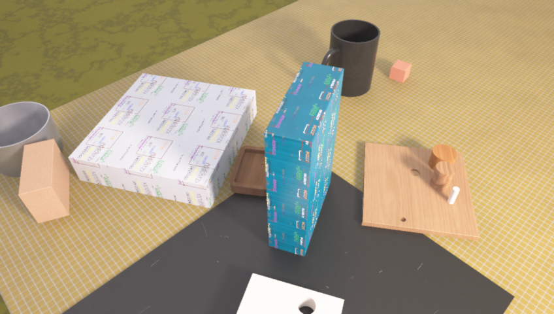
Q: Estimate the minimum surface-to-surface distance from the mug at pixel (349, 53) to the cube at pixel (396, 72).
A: 0.039 metres
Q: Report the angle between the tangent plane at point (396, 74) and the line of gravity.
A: 0 degrees
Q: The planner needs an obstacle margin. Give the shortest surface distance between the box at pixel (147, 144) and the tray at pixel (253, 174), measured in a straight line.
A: 0.008 metres
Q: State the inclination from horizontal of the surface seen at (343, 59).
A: 90 degrees
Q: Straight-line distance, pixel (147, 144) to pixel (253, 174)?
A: 0.160 metres
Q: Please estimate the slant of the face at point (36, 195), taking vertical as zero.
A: 0 degrees
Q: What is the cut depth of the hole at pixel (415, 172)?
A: 0.003 metres
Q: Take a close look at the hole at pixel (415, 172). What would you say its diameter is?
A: 0.014 metres
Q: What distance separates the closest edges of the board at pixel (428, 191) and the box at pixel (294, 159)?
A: 0.048 metres
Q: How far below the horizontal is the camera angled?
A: 45 degrees
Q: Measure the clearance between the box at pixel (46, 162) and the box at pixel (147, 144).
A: 0.015 metres
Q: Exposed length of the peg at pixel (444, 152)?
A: 0.026 metres
